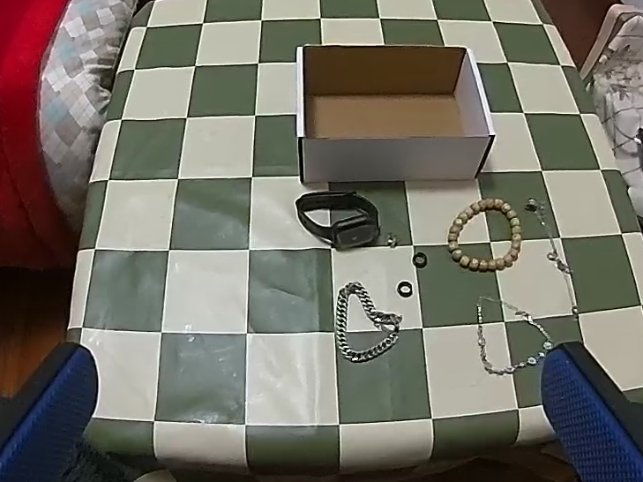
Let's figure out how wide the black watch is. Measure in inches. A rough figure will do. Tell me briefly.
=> About 3 inches.
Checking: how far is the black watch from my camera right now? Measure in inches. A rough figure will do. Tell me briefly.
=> It's 18 inches away.
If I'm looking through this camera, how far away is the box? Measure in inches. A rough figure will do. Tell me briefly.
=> 23 inches.
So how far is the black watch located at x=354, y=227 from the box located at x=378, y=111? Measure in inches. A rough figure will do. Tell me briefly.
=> Around 6 inches.
